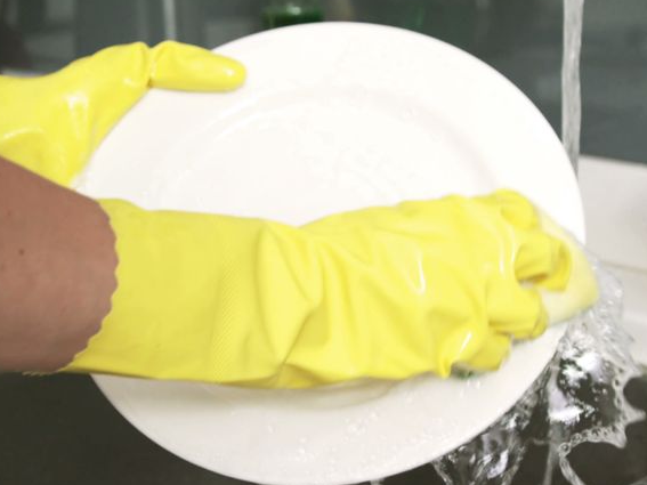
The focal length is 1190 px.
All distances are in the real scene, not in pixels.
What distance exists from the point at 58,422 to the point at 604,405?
0.54m

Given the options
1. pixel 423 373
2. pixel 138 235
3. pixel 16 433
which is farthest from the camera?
pixel 16 433

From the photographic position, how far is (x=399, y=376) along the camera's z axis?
2.31 feet

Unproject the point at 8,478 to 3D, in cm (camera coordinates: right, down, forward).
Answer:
(-31, 23, 118)

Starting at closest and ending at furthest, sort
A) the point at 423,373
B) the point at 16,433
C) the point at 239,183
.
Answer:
1. the point at 423,373
2. the point at 239,183
3. the point at 16,433

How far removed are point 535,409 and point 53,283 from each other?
23.5 inches

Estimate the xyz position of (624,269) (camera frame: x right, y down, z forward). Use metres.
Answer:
(0.31, 0.03, 1.22)

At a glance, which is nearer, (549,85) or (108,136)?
(108,136)

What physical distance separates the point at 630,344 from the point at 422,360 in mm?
420

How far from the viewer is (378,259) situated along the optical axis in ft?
2.29

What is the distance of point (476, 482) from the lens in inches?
40.7

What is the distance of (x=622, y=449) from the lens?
1048 mm

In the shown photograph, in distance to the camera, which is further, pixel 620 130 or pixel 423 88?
pixel 620 130

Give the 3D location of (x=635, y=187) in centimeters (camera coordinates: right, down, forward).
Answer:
(32, -6, 120)

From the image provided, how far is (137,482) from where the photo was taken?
47.0 inches

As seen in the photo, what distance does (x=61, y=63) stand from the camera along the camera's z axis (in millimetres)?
1914

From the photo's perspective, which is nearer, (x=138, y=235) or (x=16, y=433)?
(x=138, y=235)

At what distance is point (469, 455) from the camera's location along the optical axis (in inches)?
39.0

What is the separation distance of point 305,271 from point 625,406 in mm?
477

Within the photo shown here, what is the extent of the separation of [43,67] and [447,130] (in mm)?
1208

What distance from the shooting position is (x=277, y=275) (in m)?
0.66

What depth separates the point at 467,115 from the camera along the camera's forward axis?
2.86 feet

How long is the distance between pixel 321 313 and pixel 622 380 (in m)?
0.44
